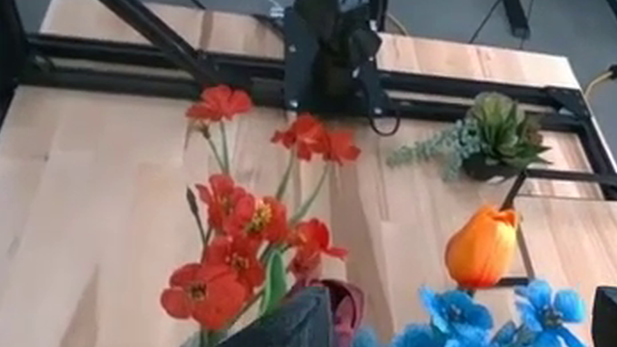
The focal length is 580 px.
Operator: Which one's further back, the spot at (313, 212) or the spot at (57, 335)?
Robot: The spot at (313, 212).
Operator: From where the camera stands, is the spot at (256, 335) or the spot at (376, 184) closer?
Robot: The spot at (256, 335).
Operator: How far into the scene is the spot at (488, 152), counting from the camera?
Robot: 65.8cm.
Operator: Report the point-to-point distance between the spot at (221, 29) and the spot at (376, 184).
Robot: 32.6cm.
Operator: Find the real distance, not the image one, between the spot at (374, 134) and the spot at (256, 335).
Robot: 68.1cm.
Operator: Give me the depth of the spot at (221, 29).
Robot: 84.6cm.
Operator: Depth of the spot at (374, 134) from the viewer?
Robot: 75.5cm.
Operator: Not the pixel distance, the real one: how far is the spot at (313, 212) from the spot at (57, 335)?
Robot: 27.1cm.
